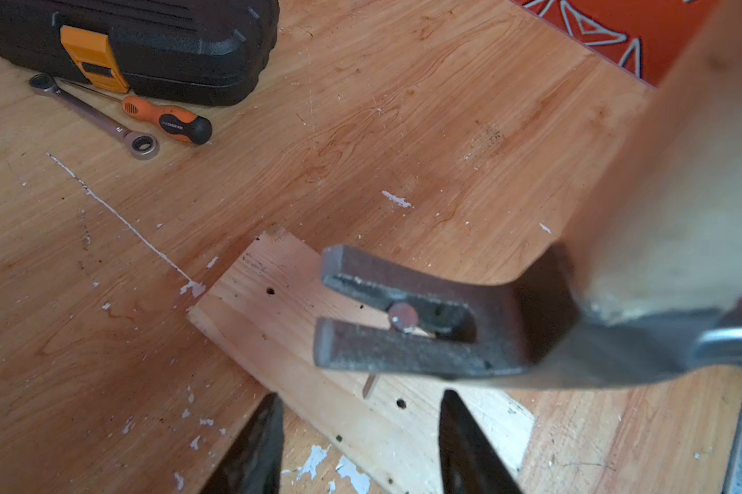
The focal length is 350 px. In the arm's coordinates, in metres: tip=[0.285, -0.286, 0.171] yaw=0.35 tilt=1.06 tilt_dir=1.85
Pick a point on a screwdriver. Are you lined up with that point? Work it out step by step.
Screwdriver: pixel (178, 121)
Where the gripper would land if it went straight down: (334, 435)
Gap right in the picture ≈ -0.140 m
Gap up in the picture ≈ 0.213 m
Picture right, in the arm's axes = (cos(yaw), sin(yaw)) = (cos(0.35), sin(0.35)) = (0.939, 0.343)
Picture up, in the arm's axes = (-sin(yaw), cos(yaw)) = (-0.343, 0.939)
Move = gap right × picture right + gap up × picture up = -0.140 × (0.939, 0.343) + 0.213 × (-0.343, 0.939) = (-0.205, 0.152) m
Target = tip + move = (0.285, -0.286) + (-0.205, 0.152) = (0.080, -0.134) m
Distance to move = √((-0.205)² + 0.152²) = 0.255 m
Lined up (within 0.02 m)? 0.255 ≥ 0.02, so no
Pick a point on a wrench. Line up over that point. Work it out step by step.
Wrench: pixel (142, 145)
Where the gripper would land if it went straight down: (334, 435)
Gap right in the picture ≈ -0.175 m
Gap up in the picture ≈ 0.204 m
Picture right, in the arm's axes = (cos(yaw), sin(yaw)) = (cos(0.35), sin(0.35)) = (0.939, 0.343)
Picture up, in the arm's axes = (-sin(yaw), cos(yaw)) = (-0.343, 0.939)
Move = gap right × picture right + gap up × picture up = -0.175 × (0.939, 0.343) + 0.204 × (-0.343, 0.939) = (-0.234, 0.132) m
Target = tip + move = (0.285, -0.286) + (-0.234, 0.132) = (0.051, -0.154) m
Distance to move = √((-0.234)² + 0.132²) = 0.269 m
Lined up to begin with (within 0.02 m)? 0.269 ≥ 0.02, so no
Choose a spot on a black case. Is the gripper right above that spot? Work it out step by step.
Black case: pixel (185, 10)
Where the gripper would land if it went straight down: (334, 435)
Gap right in the picture ≈ -0.142 m
Gap up in the picture ≈ 0.288 m
Picture right, in the arm's axes = (cos(yaw), sin(yaw)) = (cos(0.35), sin(0.35)) = (0.939, 0.343)
Picture up, in the arm's axes = (-sin(yaw), cos(yaw)) = (-0.343, 0.939)
Move = gap right × picture right + gap up × picture up = -0.142 × (0.939, 0.343) + 0.288 × (-0.343, 0.939) = (-0.232, 0.222) m
Target = tip + move = (0.285, -0.286) + (-0.232, 0.222) = (0.053, -0.064) m
Distance to move = √((-0.232)² + 0.222²) = 0.321 m
Lined up (within 0.02 m)? 0.321 ≥ 0.02, so no
